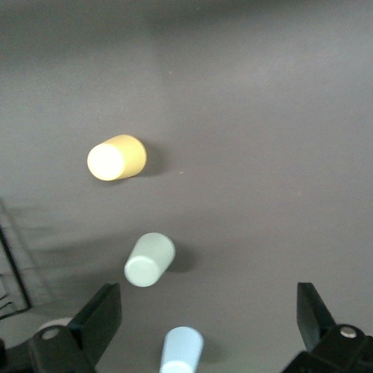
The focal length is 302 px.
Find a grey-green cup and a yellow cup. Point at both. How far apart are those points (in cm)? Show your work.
Grey-green cup: at (148, 259), depth ~ 49.2 cm
Yellow cup: at (116, 158), depth ~ 45.4 cm
Offset in the image plane ~ 16.8 cm
Depth offset = 49.2 - 45.4 = 3.8 cm
Straight-line distance = sqrt(offset in the image plane**2 + depth offset**2) = sqrt(16.8**2 + 3.8**2) = 17.2 cm
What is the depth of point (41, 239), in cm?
57.7
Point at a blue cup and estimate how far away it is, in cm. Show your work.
Pixel: (183, 350)
Opposite edges: (162, 347), (201, 353)
Span in the image = sqrt((201 - 162)**2 + (353 - 347)**2) = 39 px
Physical span ~ 7.7 cm
Distance = focal length * physical span / span in the image = 302 * 7.7 / 39 = 59.6 cm
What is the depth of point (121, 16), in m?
0.487
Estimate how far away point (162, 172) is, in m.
0.542
